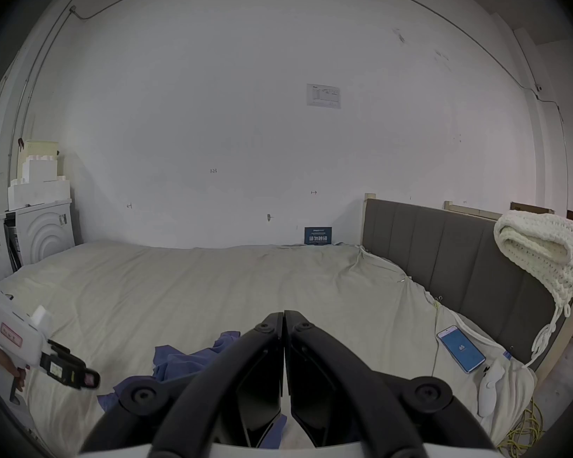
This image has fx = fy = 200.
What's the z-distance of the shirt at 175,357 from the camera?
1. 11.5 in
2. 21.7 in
1. 11.5 in
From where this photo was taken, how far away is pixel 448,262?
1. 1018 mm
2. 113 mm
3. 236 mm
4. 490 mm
4. 490 mm
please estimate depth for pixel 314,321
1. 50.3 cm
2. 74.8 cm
1. 50.3 cm
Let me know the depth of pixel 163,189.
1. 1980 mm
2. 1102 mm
2. 1102 mm
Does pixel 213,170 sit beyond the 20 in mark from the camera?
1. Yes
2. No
1. Yes
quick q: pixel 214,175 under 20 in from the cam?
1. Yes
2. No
2. No
